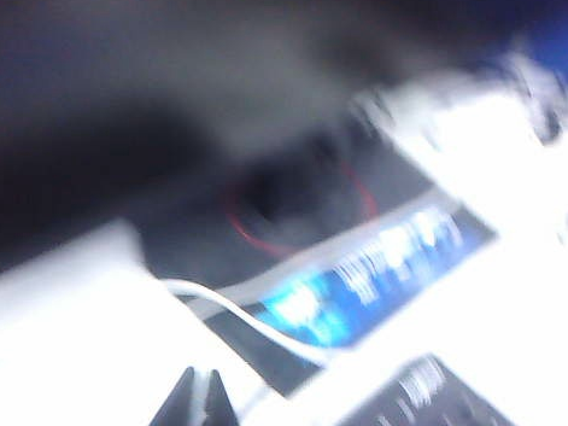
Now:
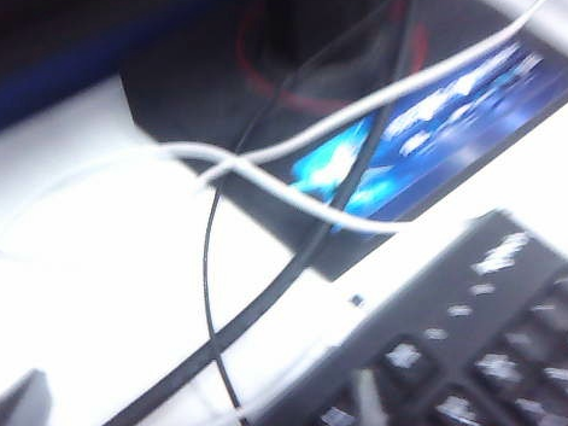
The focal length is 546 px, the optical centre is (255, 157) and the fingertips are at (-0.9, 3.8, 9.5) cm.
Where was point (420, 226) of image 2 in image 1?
[357, 353]
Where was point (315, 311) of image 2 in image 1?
out of view
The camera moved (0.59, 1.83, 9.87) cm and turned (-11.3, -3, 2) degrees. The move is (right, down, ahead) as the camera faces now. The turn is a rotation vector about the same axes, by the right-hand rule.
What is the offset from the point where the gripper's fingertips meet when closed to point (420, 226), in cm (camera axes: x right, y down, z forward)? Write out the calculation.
Match in image 1: (357, 353)
Lens distortion: small
Corrected for the turn = (357, 353) rotated by (11.3, 3, -2) degrees = (386, 236)
Disparity in x = 386 - 420 = -34 px
Pixels from centre = 386 - 255 = 131 px
Depth = (focal length × move right - pixels from centre × move ahead) / disparity = (546 × 0.59 - 131 × 9.87) / (-34) = (322.14 - 1292.97) / (-34) = -970.83 / (-34) = 28.6 cm
Right of the camera = (x - centre x) × depth / focal length = (420 - 255) × 28.6 / 546 = 8.6 cm
Down from the camera = (y - centre y) × depth / focal length = (226 - 157) × 28.6 / 546 = 3.6 cm
From the fingertips = (right, down, depth) - fingertips = (8.6, 3.6, 28.6) - (-0.9, 3.8, 9.5) = (9.5, -0.2, 19.1) cm
Between the fingers? no
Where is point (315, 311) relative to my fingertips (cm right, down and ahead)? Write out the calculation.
Match in image 1: out of view, so can't triangulate
Depth ≈ 25.7 cm
Right of the camera = (x - centre x) × depth / focal length = (315 - 255) × 25.7 / 546 = 2.8 cm
Down from the camera = (y - centre y) × depth / focal length = (311 - 157) × 25.7 / 546 = 7.2 cm
From the fingertips = (right, down, depth) - fingertips = (2.8, 7.2, 25.7) - (-0.9, 3.8, 9.5) = (3.7, 3.4, 16.2) cm
Between the fingers? no
